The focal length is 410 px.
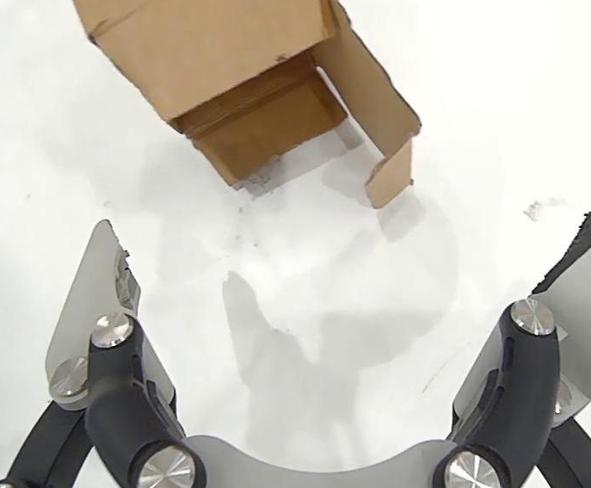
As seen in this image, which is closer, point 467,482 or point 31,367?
point 467,482

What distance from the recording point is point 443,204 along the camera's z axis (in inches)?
7.73

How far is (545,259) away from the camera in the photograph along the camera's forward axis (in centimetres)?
18.6

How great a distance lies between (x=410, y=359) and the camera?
0.189 meters

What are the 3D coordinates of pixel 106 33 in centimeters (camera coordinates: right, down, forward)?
(-6.3, -6.9, 13.4)

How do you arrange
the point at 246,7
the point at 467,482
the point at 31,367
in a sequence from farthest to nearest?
the point at 31,367 > the point at 246,7 > the point at 467,482

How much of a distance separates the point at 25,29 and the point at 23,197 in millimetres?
105

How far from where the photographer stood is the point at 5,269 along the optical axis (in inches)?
8.76

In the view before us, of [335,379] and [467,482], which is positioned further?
[335,379]

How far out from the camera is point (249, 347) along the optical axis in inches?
7.89

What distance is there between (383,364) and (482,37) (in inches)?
7.06

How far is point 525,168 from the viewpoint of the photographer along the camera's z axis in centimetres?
19.3

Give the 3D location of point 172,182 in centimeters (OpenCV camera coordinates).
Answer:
(-6.5, -3.1, 21.7)

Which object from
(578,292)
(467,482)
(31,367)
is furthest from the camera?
(31,367)

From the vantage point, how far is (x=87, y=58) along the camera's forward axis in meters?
0.235

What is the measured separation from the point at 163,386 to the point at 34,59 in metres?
0.235

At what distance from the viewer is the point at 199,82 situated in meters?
0.137

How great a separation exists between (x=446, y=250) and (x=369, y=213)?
4.1 centimetres

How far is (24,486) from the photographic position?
0.080 meters

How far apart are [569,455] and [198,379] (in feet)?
0.519

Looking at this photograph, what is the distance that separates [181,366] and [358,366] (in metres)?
0.081

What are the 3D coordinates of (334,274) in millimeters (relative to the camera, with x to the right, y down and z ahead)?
(16, 15, 199)

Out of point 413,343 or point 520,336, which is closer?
point 520,336
